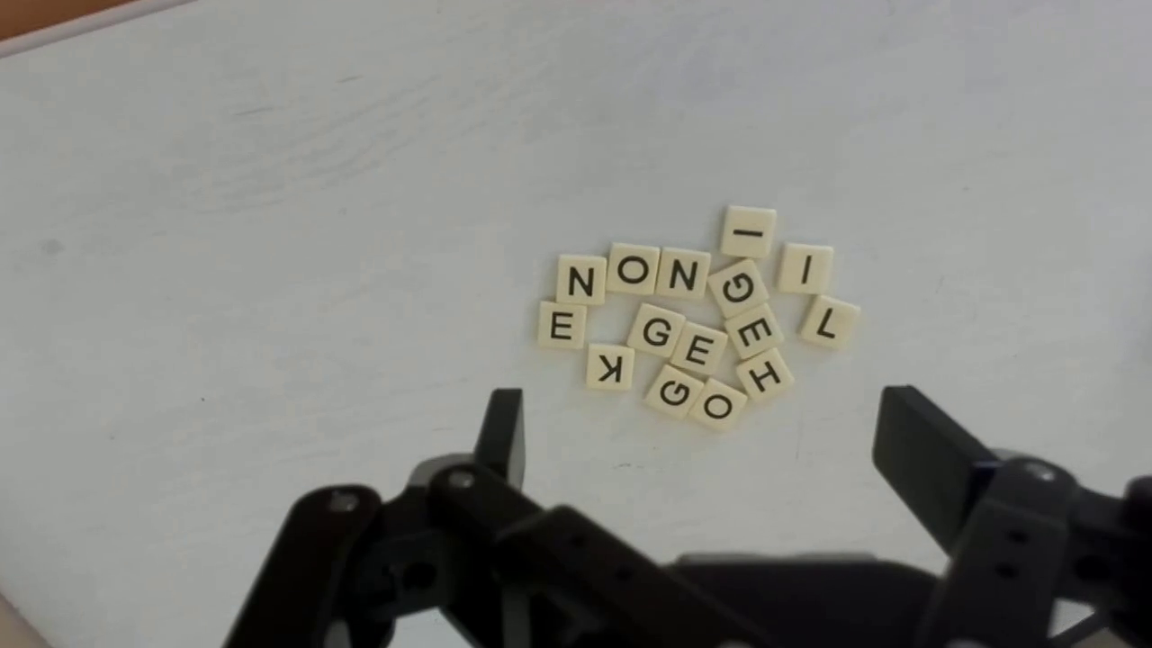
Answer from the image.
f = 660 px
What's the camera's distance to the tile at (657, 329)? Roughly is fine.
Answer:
26 cm.
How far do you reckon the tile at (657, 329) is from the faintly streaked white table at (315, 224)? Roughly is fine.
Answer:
14 cm.
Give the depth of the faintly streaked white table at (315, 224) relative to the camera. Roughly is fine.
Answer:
25 cm.
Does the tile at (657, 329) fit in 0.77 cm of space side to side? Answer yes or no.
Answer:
No.
